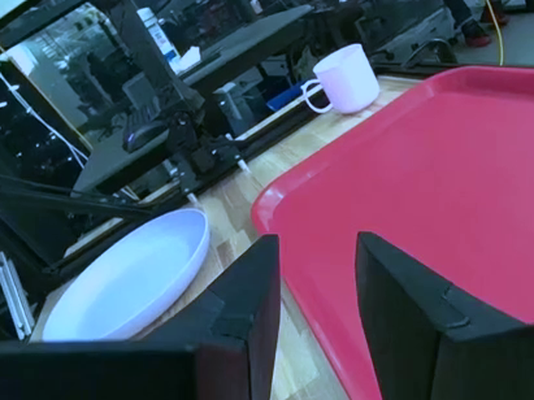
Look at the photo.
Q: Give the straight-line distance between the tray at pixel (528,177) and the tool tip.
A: 33.0 centimeters.
